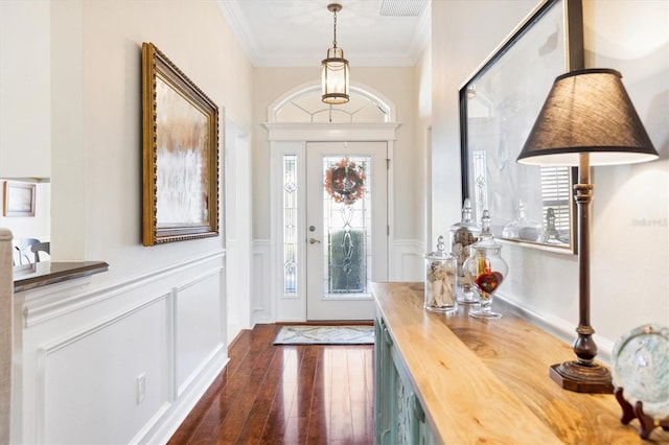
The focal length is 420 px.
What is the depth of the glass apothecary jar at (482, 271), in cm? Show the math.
Edge pixels: (487, 210), (472, 317)
Physical size: about 36.8 cm
Apparent size = sqrt((487 - 472)^2 + (317 - 210)^2) = 108 px
Depth = focal length * physical size / apparent size = 420 * 36.8 / 108 = 143.1 cm
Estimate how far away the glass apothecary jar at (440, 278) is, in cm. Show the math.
Edge pixels: (440, 235), (440, 312)
Physical size: about 27.5 cm
Apparent size = 312 - 235 = 77 px
Depth = focal length * physical size / apparent size = 420 * 27.5 / 77 = 150.0 cm
